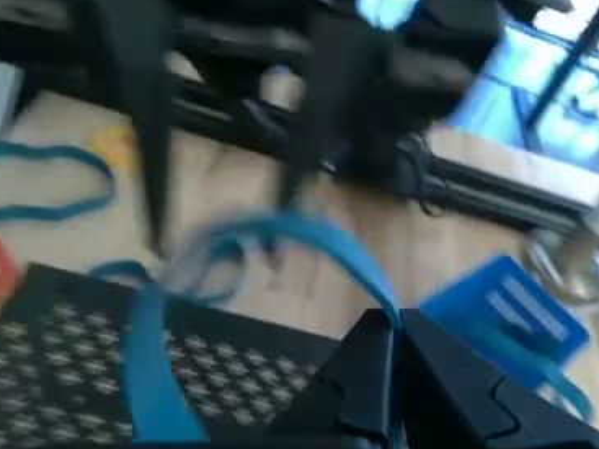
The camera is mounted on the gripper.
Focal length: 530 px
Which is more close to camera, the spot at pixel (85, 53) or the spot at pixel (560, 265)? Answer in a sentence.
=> From the camera's viewpoint, the closer of the spot at pixel (85, 53) and the spot at pixel (560, 265) is the spot at pixel (85, 53).
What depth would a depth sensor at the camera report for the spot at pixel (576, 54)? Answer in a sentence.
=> As far as I can tell, the spot at pixel (576, 54) is 2.643 meters from the camera.
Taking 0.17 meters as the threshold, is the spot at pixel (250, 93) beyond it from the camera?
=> yes
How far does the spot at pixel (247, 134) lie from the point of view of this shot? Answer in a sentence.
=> The camera sees the spot at pixel (247, 134) at a depth of 0.586 meters.
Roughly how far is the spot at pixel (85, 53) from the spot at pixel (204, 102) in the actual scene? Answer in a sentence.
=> A string stretched from the spot at pixel (85, 53) to the spot at pixel (204, 102) would measure 0.427 meters.
